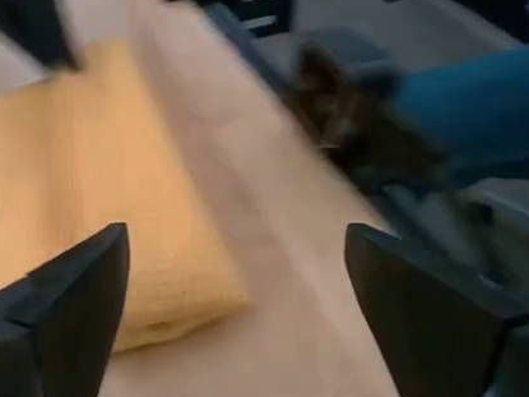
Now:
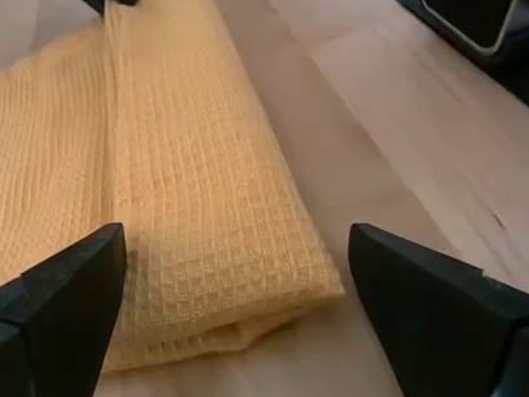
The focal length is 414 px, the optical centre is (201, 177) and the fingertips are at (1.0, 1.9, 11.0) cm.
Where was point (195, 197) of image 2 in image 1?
[149, 228]
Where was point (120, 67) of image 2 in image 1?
[73, 123]
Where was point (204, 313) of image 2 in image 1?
[153, 311]
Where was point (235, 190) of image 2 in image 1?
[181, 226]
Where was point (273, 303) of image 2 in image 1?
[210, 305]
